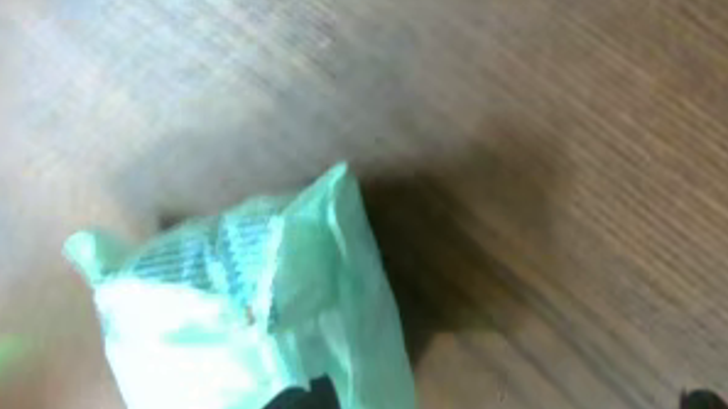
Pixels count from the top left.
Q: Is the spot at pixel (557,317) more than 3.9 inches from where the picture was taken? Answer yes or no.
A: Yes.
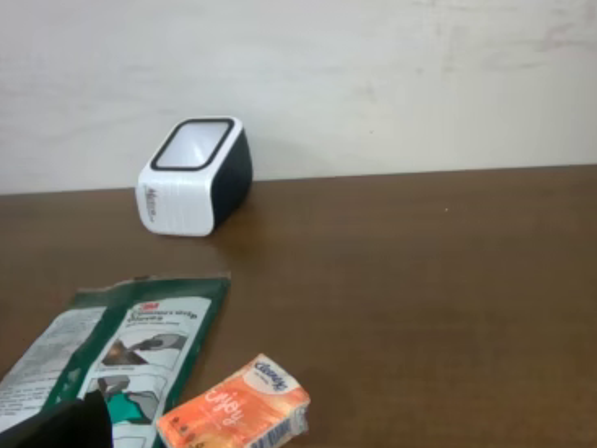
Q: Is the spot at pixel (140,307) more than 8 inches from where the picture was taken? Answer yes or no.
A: Yes.
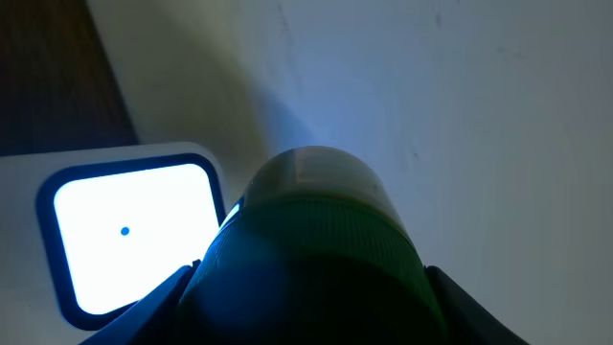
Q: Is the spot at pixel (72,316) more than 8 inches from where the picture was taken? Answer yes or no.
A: No.
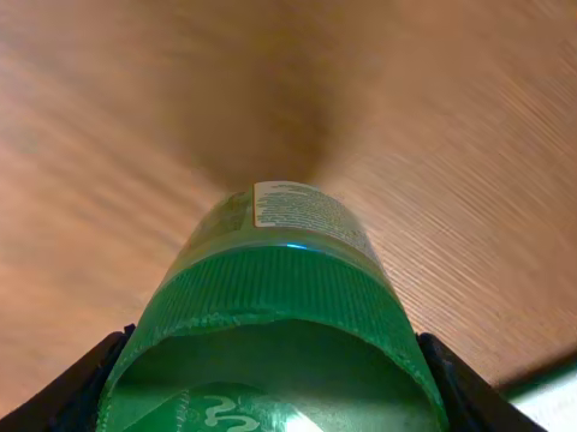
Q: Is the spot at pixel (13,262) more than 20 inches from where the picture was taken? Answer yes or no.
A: No.
